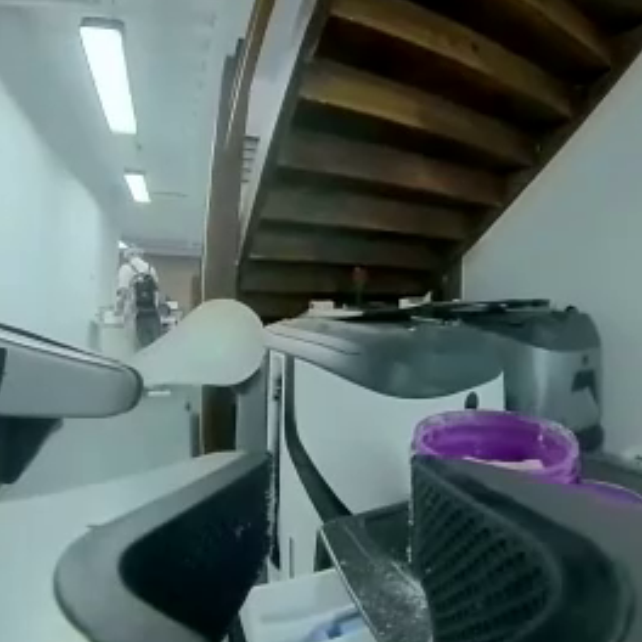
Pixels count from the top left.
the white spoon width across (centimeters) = 6.2
